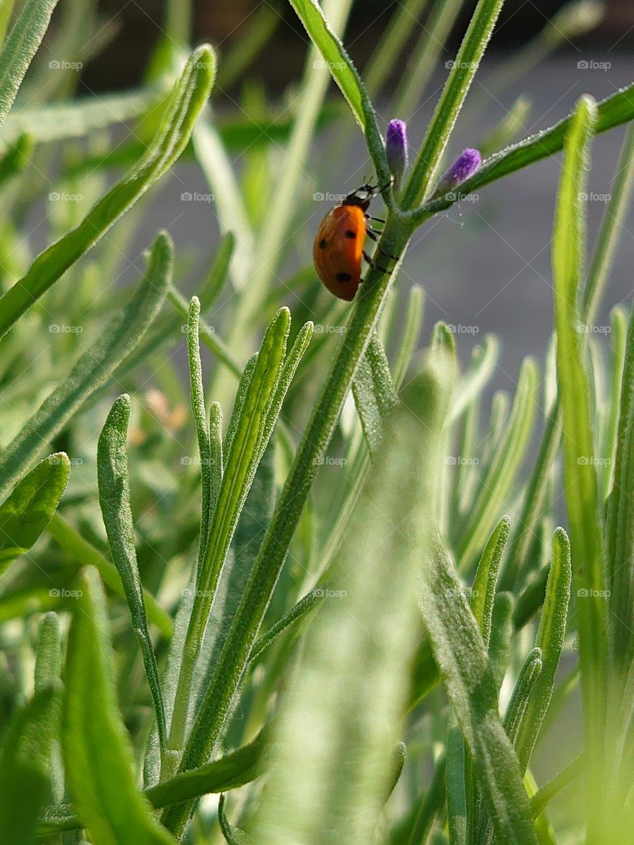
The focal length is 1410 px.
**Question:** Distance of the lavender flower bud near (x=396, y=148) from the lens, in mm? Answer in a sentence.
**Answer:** Along the camera's viewing axis, the lavender flower bud near (x=396, y=148) is 103 millimetres out.

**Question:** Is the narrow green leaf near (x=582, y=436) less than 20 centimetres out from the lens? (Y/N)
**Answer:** Y

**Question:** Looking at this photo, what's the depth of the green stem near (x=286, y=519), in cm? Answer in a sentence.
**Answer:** From the viewpoint of this photo, the green stem near (x=286, y=519) is 8.3 centimetres away.

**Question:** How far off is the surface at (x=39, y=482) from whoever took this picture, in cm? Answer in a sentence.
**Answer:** The range from the camera to the surface at (x=39, y=482) is 9.6 centimetres.

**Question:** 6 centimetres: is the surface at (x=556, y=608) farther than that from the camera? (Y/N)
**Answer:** Y

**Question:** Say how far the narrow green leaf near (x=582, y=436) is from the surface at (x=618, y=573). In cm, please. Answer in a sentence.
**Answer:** The straight-line distance between the narrow green leaf near (x=582, y=436) and the surface at (x=618, y=573) is 1.1 centimetres.

